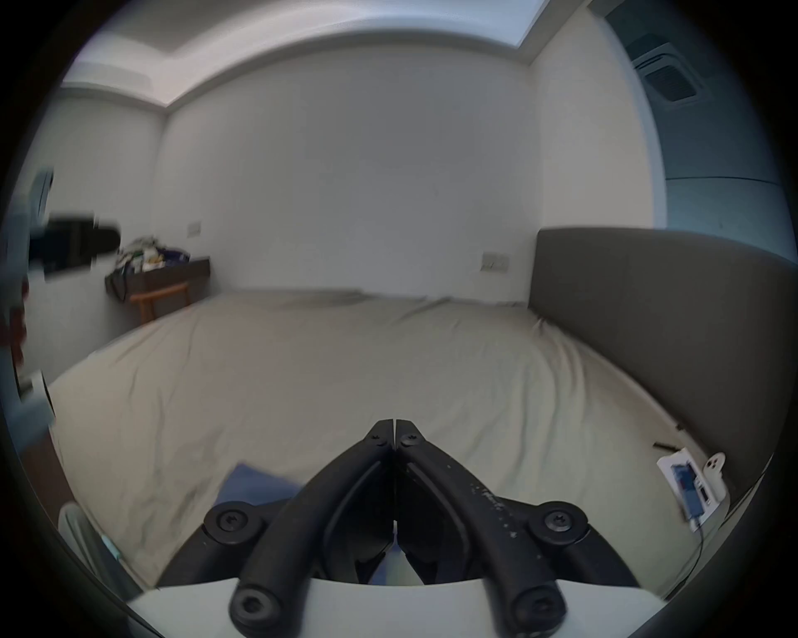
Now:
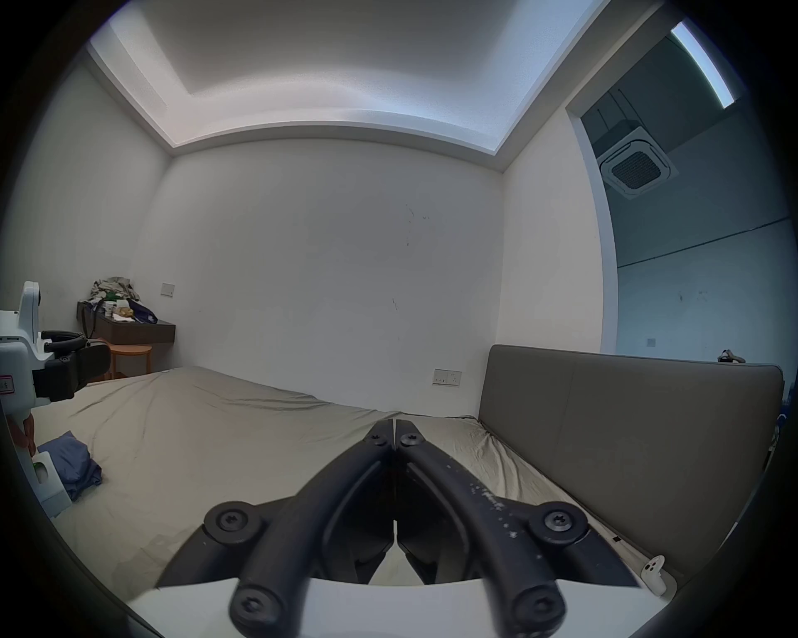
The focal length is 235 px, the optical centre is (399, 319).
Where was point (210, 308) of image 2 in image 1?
[241, 231]
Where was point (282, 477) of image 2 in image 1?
[340, 360]
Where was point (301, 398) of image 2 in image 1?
[347, 296]
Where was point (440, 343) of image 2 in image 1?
[485, 227]
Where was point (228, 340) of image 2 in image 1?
[265, 256]
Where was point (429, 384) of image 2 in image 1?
[477, 270]
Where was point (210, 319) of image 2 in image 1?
[242, 242]
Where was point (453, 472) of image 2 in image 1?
on the gripper
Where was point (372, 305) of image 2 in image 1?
[410, 192]
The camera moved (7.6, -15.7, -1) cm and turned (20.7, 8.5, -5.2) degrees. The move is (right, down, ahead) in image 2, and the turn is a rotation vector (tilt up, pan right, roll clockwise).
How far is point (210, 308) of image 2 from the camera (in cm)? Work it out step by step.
Same point in image 1: (241, 231)
Lens distortion: too large to triangulate
Depth ~ 128.3 cm
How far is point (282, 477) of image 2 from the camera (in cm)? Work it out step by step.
Same point in image 1: (340, 360)
Lens distortion: too large to triangulate
Depth ~ 53.9 cm
